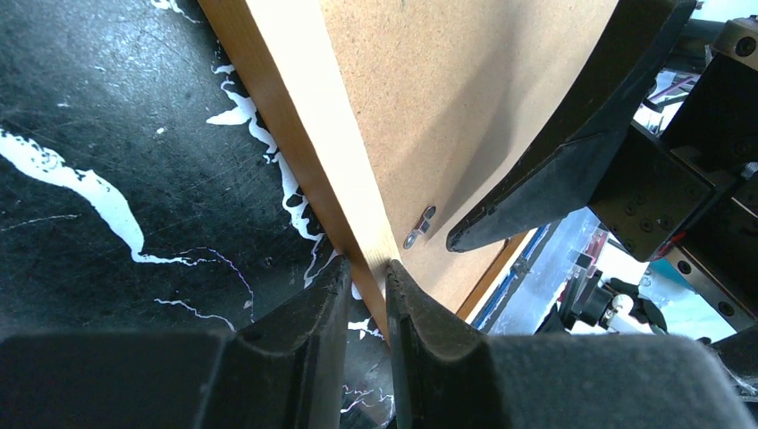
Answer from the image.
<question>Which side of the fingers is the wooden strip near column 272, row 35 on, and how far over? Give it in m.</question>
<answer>0.017 metres left to line up with the wooden strip near column 272, row 35.</answer>
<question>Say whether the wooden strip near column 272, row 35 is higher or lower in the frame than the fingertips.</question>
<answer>The wooden strip near column 272, row 35 is higher in the frame.</answer>
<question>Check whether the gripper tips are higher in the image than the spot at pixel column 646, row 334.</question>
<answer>Yes.</answer>
